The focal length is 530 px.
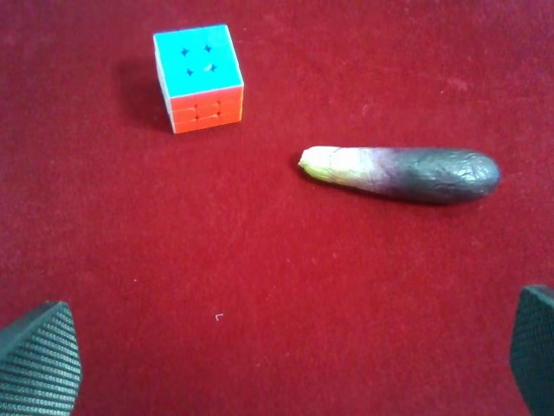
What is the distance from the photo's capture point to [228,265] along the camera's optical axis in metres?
0.398

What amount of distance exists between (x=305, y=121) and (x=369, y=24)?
125 mm

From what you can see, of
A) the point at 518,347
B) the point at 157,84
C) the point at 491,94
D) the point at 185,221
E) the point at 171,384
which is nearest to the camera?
the point at 518,347

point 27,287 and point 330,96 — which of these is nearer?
point 27,287

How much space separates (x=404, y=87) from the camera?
0.479 metres

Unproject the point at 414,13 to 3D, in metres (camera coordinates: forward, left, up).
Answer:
(0.511, -0.129, 0.188)

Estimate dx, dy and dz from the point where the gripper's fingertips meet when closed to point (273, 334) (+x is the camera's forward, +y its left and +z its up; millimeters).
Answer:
(265, 8, -64)

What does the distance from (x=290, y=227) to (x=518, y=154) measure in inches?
8.63

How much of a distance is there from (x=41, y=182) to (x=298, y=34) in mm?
254

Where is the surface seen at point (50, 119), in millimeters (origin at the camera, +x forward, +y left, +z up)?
(421, 181, 71)

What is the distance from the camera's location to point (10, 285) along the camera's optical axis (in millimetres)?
373

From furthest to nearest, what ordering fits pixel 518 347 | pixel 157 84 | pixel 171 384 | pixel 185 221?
pixel 157 84
pixel 185 221
pixel 171 384
pixel 518 347

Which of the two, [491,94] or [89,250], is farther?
[491,94]

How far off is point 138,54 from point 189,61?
85 mm

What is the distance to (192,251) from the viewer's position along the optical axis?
0.398m

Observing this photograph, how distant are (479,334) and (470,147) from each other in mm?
162

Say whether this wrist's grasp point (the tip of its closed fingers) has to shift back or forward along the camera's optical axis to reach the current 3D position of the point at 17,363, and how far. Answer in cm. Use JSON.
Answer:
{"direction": "back", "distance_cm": 2.5}

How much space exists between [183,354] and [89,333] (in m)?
0.066

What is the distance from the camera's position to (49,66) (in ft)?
1.434

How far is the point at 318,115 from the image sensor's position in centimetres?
45.6

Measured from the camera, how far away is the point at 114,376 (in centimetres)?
36.0

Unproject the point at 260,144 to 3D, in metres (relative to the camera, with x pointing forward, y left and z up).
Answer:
(0.439, 0.016, 0.054)

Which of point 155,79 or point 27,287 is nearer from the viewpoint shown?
point 27,287

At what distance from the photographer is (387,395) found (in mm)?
380

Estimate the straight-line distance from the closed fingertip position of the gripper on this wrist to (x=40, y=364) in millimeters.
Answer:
53

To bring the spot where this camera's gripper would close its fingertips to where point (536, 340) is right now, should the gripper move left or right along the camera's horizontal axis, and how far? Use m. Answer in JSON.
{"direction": "right", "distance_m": 0.049}

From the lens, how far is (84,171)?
410 millimetres
